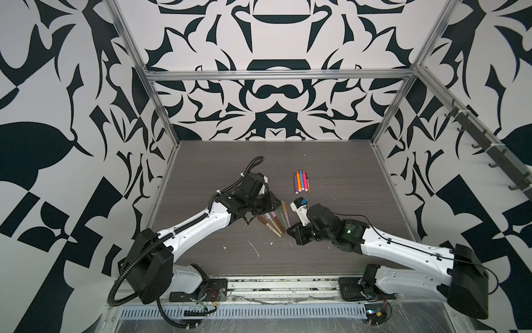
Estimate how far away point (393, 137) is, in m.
1.115
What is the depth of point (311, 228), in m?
0.668
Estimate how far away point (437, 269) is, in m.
0.436
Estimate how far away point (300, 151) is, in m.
1.256
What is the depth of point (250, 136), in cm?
125.4
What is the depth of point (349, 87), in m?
1.024
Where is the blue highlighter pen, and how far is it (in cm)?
(302, 187), 101.9 cm
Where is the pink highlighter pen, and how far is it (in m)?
(305, 188), 1.018 m
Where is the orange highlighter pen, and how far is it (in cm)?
(299, 184), 102.9 cm
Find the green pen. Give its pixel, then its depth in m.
(310, 177), 1.072 m
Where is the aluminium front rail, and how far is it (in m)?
(239, 289), 0.764 m
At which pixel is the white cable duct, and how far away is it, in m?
(324, 311), 0.713 m
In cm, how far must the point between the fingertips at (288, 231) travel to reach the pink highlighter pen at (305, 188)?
29.5
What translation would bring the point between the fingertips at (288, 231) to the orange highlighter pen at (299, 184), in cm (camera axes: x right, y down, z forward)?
8.0, -14.4, 25.5
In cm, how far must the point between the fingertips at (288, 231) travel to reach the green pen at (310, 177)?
37.5
